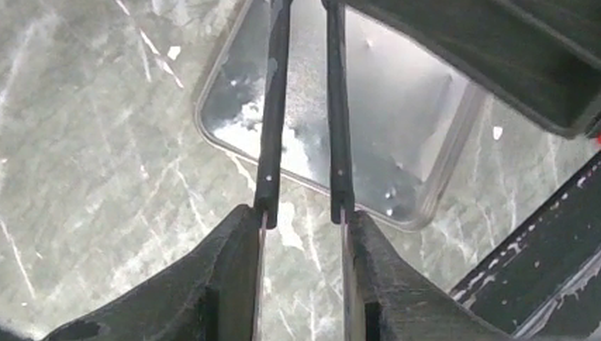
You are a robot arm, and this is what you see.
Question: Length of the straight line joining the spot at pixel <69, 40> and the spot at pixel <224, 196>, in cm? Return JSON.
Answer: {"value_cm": 13.1}

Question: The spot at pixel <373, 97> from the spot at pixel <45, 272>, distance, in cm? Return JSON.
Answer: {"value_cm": 23.4}

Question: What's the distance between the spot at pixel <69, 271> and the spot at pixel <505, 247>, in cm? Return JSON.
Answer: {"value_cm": 31.3}

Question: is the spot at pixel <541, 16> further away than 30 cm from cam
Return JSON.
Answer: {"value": false}

